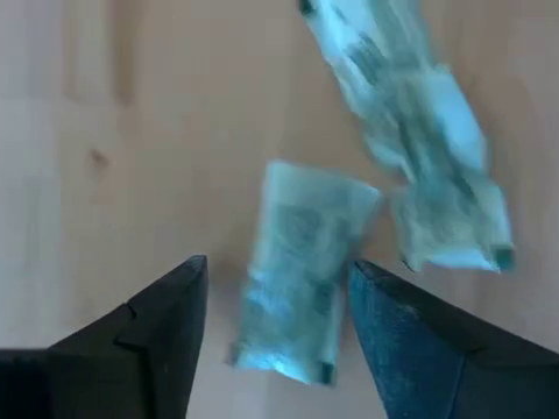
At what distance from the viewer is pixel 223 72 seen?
0.110 meters

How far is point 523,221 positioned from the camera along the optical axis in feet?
0.392

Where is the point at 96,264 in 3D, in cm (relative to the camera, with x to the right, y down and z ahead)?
(-5.4, 1.6, 10.7)

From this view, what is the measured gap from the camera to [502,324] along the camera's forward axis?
0.392 feet

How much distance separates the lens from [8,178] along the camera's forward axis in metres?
0.104

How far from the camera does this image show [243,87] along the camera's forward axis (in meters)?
0.111

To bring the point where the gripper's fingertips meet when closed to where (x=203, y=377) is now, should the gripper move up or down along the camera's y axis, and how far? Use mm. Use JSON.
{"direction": "down", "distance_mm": 30}

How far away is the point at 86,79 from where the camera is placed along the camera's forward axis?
0.106m

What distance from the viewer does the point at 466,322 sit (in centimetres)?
7.1

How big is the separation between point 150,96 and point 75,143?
0.026 meters

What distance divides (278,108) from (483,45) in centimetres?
6.4

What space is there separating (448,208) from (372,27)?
0.056 meters

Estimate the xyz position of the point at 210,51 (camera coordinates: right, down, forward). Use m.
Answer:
(-0.021, -0.046, 0.109)

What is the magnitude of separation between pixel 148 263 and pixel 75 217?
0.026m

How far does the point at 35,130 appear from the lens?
0.344 feet

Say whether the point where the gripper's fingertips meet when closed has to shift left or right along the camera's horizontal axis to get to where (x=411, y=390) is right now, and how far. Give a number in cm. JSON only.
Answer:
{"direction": "right", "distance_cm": 2.5}

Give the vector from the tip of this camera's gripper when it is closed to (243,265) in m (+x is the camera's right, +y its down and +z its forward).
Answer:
(-0.012, -0.003, 0.002)

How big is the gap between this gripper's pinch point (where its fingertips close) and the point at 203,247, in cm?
2.6

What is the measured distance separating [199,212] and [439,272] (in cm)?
7.4

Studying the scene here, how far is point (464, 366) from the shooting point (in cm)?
6.2

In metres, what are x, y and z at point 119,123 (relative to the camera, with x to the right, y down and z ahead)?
(-0.047, -0.025, 0.107)

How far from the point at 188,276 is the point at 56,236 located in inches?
1.85
